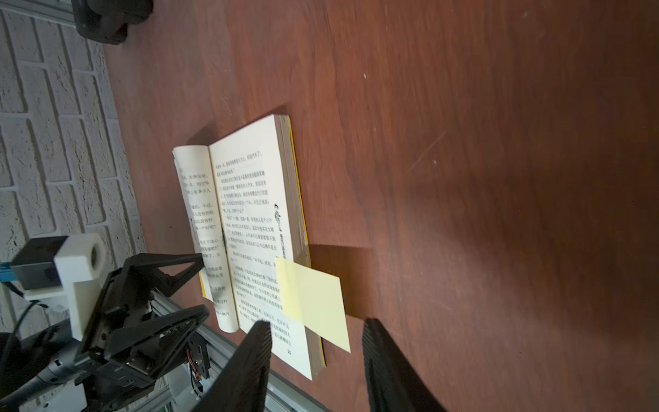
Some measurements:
Query: Right or left: which way to slide the gripper toward the page seen at 191,156?
A: left
B: right
Result: A
Query: I'd like to know the vertical offset, gripper frame, from my fingers' line to the page seen at 191,156.
Result: up 1.6 cm
Query: How big is the sideways gap from the hand to the overhanging note, and which way?
Result: left 0.8 cm
Query: Is the overhanging note still farther away than 5 cm along the line the tool tip is pointing?
A: No
B: Yes
Result: B
Query: gripper pushed 40 cm where it points... still short of the page seen at 191,156?
A: Yes
B: No
Result: B
